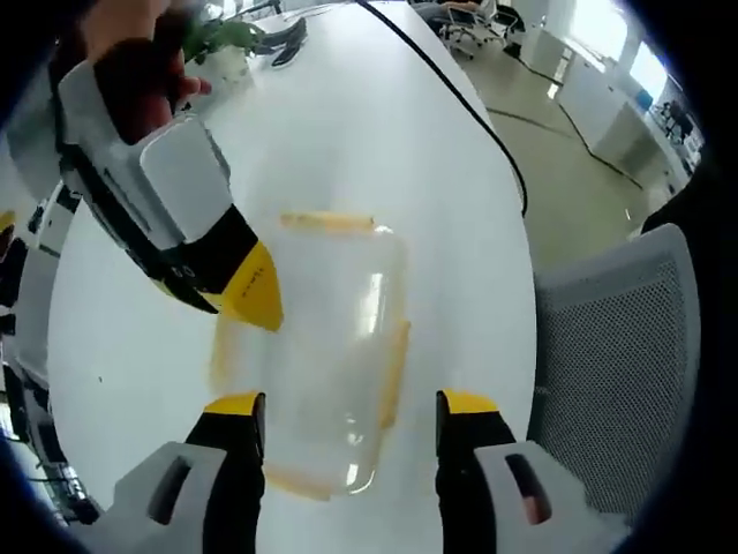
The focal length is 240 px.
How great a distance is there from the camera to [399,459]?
0.170 meters

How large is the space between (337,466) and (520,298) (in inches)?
9.19

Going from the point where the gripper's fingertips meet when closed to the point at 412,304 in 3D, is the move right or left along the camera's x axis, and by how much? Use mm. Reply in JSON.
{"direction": "right", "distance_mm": 46}

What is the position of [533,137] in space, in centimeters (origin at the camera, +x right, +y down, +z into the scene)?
(131.0, -108.4, 129.1)

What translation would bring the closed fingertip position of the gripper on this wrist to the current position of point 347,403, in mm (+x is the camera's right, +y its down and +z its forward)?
(-10, 55, 65)

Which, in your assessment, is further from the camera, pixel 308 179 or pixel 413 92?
pixel 413 92

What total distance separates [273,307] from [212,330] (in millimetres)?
177

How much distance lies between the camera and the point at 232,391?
0.651ft

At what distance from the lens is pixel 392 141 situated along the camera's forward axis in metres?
0.265

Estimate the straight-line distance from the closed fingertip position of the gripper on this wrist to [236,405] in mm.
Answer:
65

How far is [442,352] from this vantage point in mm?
195

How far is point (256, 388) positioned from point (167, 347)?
136 millimetres

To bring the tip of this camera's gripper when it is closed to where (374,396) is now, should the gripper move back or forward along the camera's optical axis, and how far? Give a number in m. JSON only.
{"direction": "forward", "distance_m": 0.065}

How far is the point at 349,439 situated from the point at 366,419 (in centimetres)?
2.4

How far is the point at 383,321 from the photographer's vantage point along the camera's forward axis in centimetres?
20.7

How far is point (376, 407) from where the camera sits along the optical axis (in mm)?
186

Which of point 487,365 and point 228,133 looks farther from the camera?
point 228,133

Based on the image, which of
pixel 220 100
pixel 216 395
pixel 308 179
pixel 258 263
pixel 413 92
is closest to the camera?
pixel 258 263

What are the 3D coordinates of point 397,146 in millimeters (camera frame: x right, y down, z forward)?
(42, -161, 262)

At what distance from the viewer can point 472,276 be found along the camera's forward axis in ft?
0.695

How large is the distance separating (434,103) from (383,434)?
42.3 centimetres

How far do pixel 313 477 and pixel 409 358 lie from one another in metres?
0.148

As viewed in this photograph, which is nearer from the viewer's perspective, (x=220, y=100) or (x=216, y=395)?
(x=216, y=395)

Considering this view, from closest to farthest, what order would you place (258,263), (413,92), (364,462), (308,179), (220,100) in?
(258,263) < (364,462) < (308,179) < (413,92) < (220,100)

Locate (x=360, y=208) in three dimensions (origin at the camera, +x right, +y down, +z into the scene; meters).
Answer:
(-0.002, -0.072, 0.240)

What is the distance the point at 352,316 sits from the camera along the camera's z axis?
210mm

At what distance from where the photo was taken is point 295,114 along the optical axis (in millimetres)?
299
